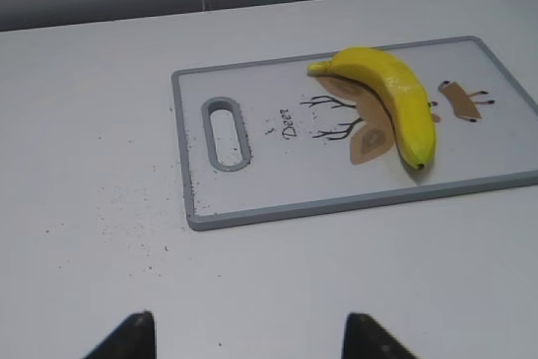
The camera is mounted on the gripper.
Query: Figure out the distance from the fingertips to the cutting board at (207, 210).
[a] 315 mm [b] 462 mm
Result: a
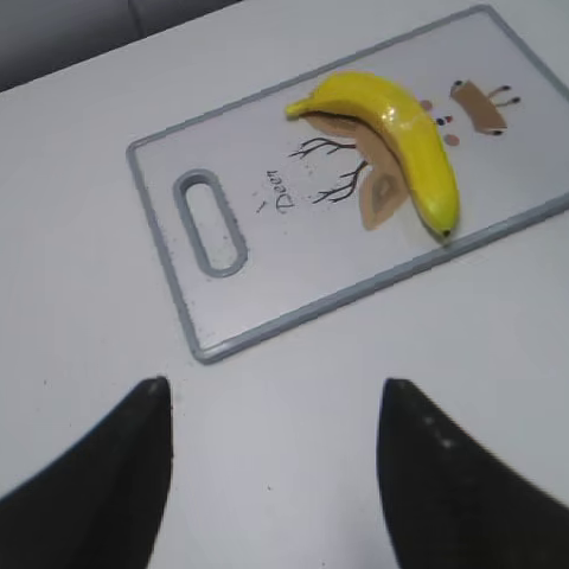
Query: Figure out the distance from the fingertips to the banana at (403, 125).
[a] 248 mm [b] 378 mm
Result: b
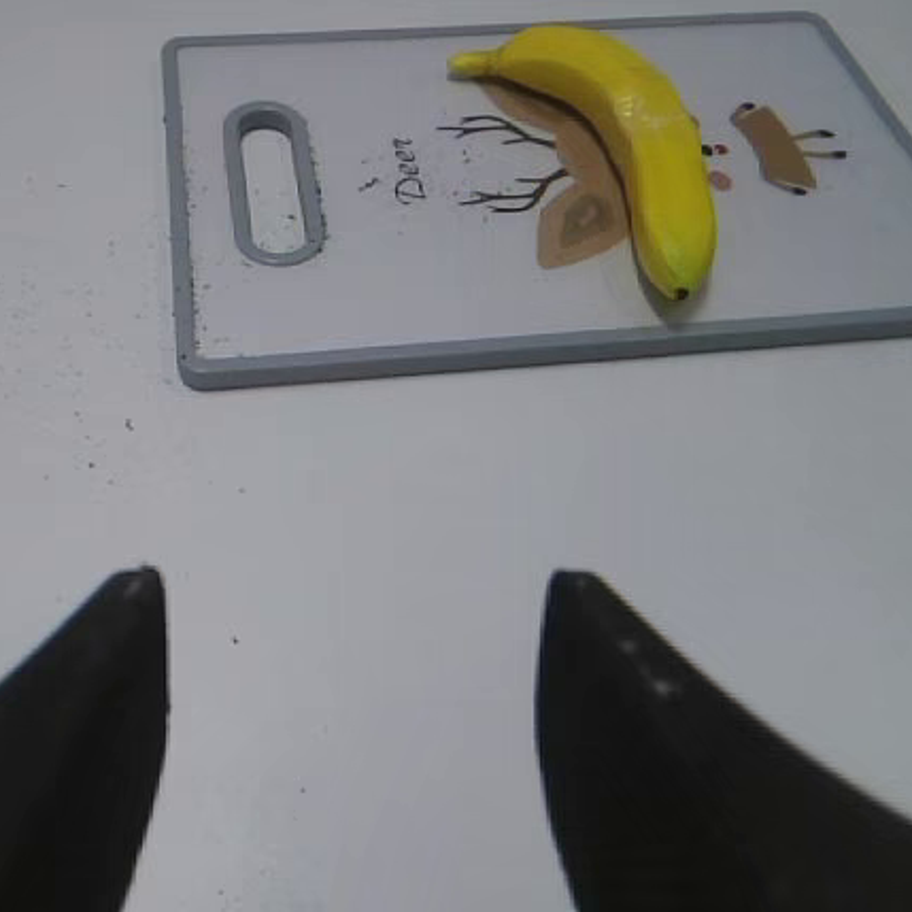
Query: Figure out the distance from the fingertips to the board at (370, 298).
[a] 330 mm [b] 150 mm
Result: a
